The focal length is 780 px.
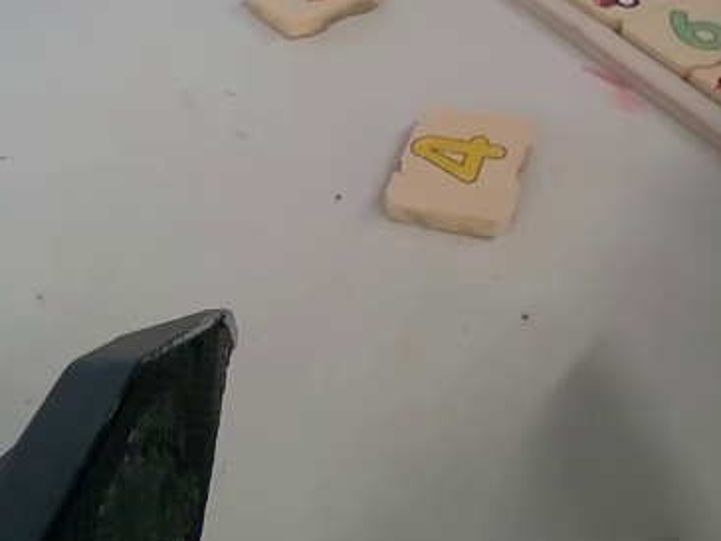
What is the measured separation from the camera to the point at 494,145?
184mm

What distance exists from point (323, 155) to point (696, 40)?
0.375 ft

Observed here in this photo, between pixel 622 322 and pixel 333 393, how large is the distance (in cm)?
5.8

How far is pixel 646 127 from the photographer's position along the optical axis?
194mm

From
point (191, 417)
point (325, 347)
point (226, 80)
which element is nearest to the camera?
point (191, 417)

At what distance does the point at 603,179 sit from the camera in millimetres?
181

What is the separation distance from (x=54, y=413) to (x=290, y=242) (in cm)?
10.2

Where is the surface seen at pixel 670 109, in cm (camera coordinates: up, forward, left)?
(4.2, 19.9, -8.1)

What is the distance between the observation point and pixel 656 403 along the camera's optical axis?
0.446 ft

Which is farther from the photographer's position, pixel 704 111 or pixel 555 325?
pixel 704 111

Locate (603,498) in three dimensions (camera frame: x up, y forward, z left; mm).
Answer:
(-36, 125, -39)

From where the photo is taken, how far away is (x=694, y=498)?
0.12 metres

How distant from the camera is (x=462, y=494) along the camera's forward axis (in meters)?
0.13

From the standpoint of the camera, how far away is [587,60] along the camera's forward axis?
21.7cm

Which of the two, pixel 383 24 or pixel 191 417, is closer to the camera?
pixel 191 417

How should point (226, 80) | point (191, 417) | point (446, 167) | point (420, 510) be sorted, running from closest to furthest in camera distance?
point (191, 417)
point (420, 510)
point (446, 167)
point (226, 80)

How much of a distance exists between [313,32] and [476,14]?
50 millimetres

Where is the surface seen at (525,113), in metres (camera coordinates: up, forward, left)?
(0.041, 0.201, -0.043)

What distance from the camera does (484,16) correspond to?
0.24 m

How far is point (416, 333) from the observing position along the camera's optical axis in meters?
0.15

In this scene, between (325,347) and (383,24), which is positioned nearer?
(325,347)

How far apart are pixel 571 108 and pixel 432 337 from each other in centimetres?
8.7

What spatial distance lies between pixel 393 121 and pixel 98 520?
0.15 metres
